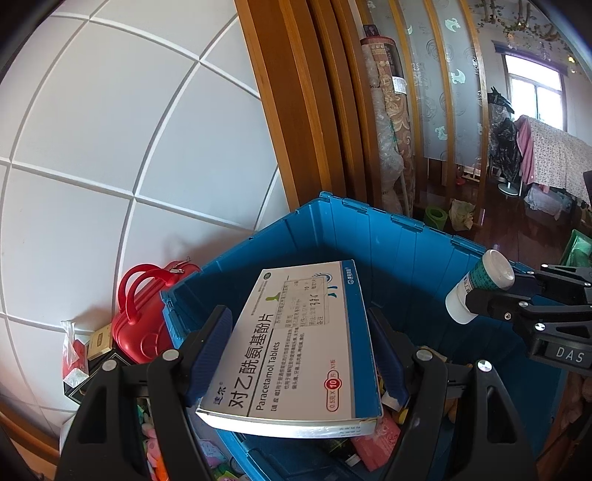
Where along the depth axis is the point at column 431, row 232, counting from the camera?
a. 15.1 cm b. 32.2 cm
b
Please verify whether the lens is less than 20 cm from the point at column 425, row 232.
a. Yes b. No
b
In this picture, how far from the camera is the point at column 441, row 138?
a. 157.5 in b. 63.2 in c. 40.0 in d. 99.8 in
c
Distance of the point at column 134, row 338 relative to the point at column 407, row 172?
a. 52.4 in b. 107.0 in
a
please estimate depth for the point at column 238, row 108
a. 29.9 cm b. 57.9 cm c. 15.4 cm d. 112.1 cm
b
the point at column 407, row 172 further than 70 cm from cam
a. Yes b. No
a
